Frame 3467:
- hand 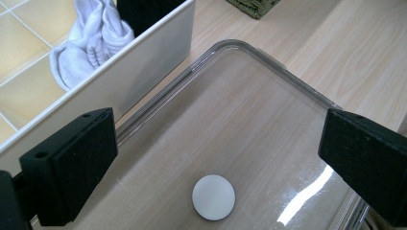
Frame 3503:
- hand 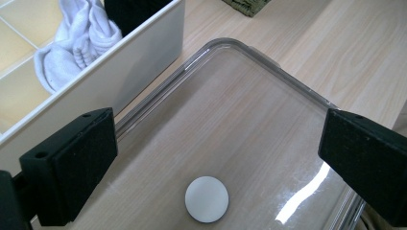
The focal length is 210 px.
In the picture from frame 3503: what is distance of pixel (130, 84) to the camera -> ~17.8cm
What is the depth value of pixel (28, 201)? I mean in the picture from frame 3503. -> ~5.5cm
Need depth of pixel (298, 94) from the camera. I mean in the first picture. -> ~22.0cm
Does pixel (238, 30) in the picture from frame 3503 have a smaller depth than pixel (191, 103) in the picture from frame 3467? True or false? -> false
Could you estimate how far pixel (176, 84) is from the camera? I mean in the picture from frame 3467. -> ~21.4cm
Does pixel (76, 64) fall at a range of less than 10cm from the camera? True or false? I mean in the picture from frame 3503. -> false
